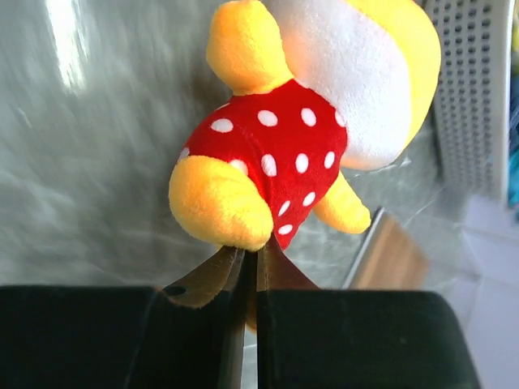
Distance from the fingertips to the white basket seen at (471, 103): 32.5 centimeters.
The estimated depth of the polka-dot doll from the camera is 12.0 centimeters.
